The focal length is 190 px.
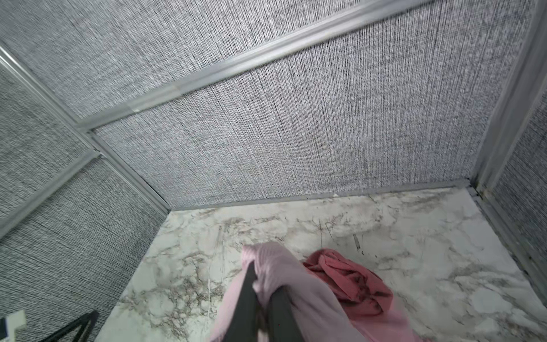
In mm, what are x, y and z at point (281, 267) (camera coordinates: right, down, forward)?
(7, 42, 83)

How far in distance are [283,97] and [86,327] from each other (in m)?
0.639

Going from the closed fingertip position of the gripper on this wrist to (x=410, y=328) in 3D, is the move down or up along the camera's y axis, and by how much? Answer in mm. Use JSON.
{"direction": "down", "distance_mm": 242}

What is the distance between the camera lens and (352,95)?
1.548 ft

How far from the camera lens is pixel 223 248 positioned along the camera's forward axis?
672mm

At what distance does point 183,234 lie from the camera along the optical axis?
0.790 m

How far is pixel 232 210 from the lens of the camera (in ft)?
2.567

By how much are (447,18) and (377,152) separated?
0.997 feet

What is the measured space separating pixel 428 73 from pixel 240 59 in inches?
16.16

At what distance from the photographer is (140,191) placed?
2.885ft

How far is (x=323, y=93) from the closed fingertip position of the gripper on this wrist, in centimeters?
46.8

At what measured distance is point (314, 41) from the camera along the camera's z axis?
39.8cm

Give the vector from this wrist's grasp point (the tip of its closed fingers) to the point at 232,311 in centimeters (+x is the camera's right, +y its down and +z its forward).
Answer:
(-1.8, 2.5, 1.1)

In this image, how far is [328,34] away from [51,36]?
708mm

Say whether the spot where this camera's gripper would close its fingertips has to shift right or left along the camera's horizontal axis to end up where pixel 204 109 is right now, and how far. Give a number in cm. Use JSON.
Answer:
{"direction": "left", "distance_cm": 18.2}

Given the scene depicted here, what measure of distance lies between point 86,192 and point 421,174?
1.140m

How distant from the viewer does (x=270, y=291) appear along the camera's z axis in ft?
0.239

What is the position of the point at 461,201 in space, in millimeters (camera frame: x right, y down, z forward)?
(511, 91, 498)

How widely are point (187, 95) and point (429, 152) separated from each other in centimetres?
69.6

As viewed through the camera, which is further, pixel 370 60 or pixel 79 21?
pixel 79 21

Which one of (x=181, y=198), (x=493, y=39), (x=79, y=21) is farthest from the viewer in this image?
(x=181, y=198)

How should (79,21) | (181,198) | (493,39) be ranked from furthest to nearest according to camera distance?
(181,198)
(79,21)
(493,39)

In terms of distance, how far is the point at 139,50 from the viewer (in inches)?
19.24

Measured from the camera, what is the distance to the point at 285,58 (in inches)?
17.47

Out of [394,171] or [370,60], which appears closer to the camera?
[370,60]

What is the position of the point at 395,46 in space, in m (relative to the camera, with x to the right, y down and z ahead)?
(0.267, -0.226, 0.394)
